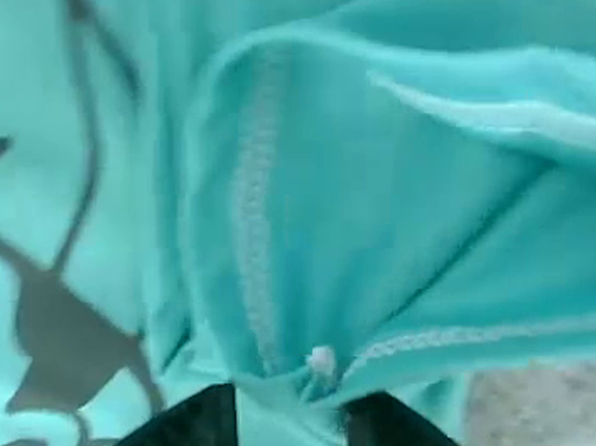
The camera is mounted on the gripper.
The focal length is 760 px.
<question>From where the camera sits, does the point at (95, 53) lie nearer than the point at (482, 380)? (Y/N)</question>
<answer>Y.</answer>
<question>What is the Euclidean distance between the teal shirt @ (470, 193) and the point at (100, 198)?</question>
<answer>About 0.071 meters.</answer>
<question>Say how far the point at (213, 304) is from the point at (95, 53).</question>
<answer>About 0.050 meters.</answer>
